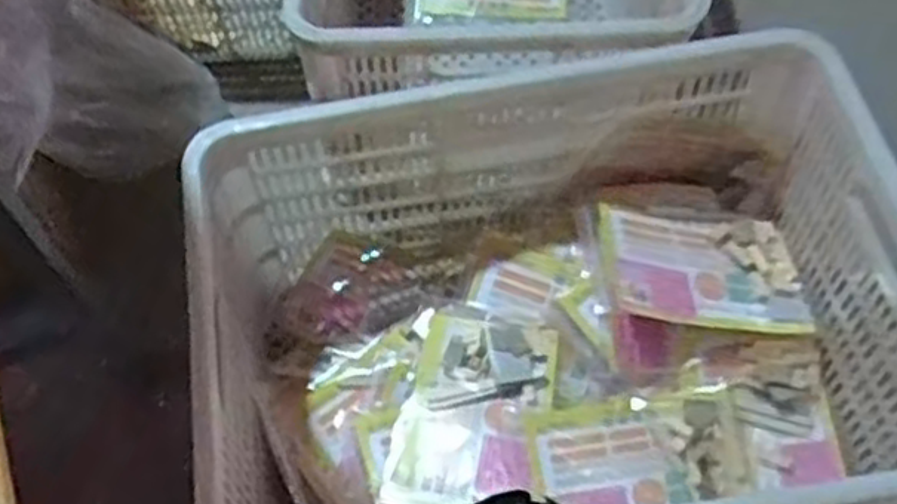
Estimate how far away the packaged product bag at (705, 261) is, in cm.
98.5
